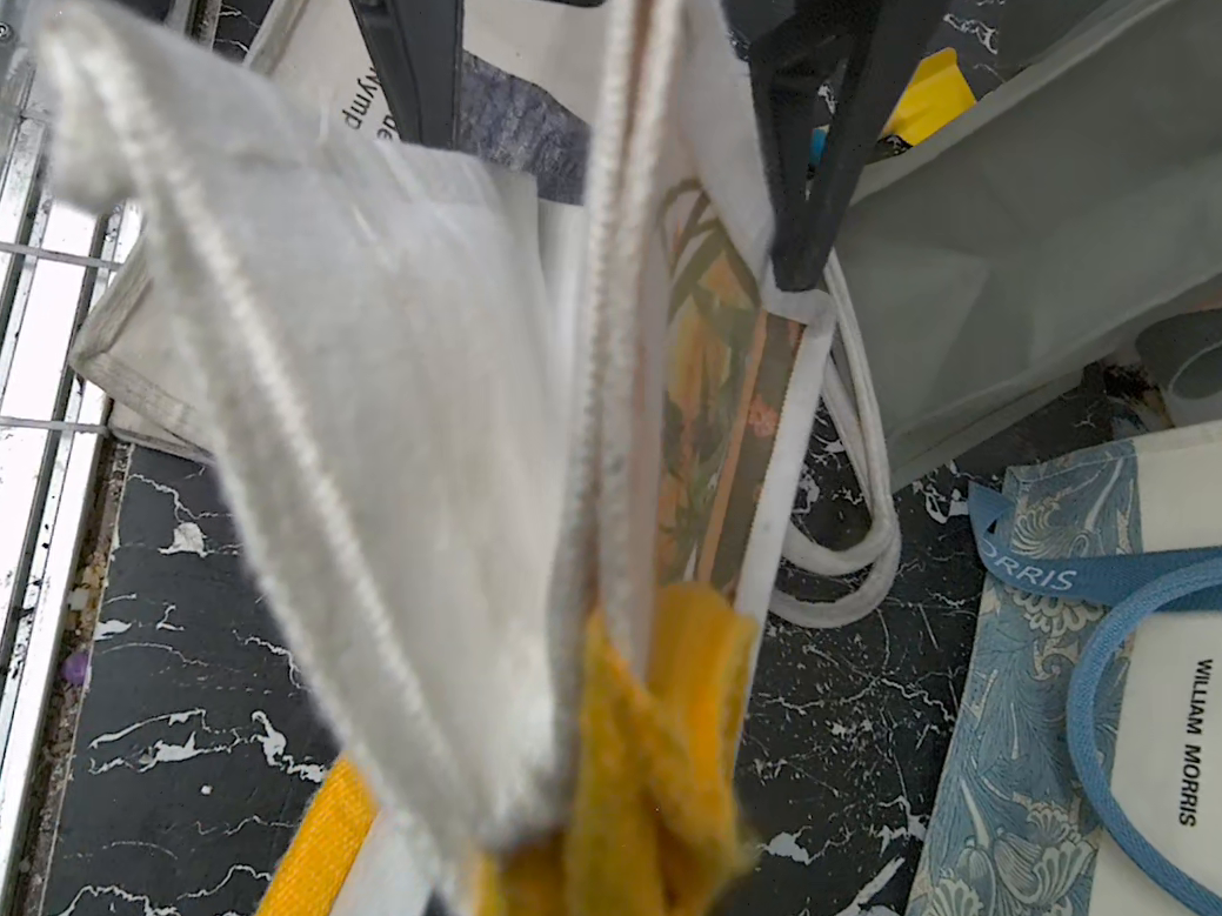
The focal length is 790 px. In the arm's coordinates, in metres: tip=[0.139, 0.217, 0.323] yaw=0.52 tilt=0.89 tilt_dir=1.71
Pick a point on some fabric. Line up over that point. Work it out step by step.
Fabric: pixel (593, 907)
Where the gripper would land: (308, 688)
Offset right in the image ~ -0.015 m, ignoring height (the point only appears right of the landing spot because of the viewpoint)
Offset up in the image ~ -0.002 m
Image right, in the arm's axes = (cos(yaw), sin(yaw)) = (cos(0.52), sin(0.52)) = (0.868, 0.497)
Image up, in the arm's axes = (-sin(yaw), cos(yaw)) = (-0.497, 0.868)
Move = offset right * image right + offset up * image up = -0.015 * (0.868, 0.497) + (-0.002) * (-0.497, 0.868) = (-0.012, -0.009) m
New position = tip + move = (0.139, 0.217) + (-0.012, -0.009) = (0.127, 0.208) m
Length of the move = sqrt((-0.012)**2 + (-0.009)**2) = 0.015 m
Lined up before the move (within 0.02 m)? 0.015 < 0.02, so yes
